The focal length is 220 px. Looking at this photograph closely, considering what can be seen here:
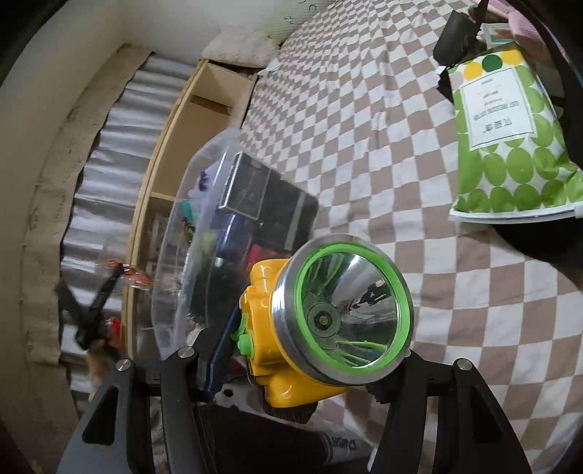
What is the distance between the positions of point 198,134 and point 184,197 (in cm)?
74.1

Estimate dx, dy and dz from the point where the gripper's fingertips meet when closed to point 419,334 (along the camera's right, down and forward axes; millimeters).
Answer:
(125, 48, 60)

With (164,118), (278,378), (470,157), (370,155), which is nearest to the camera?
(278,378)

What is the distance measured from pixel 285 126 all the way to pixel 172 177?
0.63 metres

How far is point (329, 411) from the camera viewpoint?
0.25 m

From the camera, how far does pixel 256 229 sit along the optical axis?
326 millimetres

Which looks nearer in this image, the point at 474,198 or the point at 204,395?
the point at 204,395

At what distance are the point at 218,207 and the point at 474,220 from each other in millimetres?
284

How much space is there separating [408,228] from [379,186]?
0.08 m

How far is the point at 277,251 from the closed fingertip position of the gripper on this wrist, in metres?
0.23

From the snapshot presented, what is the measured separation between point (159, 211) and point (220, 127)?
0.61 m

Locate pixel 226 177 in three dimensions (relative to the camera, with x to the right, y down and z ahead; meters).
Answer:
(-0.089, -0.096, 0.273)

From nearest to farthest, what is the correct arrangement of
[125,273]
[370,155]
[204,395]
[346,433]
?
[204,395] < [346,433] < [370,155] < [125,273]

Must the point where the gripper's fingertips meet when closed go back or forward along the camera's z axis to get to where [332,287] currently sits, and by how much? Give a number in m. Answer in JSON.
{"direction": "back", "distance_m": 0.043}

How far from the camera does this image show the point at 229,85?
870 millimetres

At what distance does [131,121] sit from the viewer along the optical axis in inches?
30.40

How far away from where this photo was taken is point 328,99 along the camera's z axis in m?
0.41

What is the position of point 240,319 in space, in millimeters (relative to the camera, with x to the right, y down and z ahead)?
(-25, 32, 100)

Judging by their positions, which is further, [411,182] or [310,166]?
[310,166]

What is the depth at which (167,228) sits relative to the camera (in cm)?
44.4

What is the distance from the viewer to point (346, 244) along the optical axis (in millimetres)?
86

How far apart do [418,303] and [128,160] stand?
1192 mm

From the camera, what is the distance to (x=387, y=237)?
0.25 metres

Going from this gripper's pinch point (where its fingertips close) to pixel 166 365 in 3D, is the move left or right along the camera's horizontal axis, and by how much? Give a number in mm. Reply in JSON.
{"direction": "left", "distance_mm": 47}

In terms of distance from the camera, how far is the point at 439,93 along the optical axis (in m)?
0.20

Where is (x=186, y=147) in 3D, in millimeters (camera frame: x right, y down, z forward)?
(-522, -500, 916)

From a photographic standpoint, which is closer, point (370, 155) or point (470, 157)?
point (470, 157)
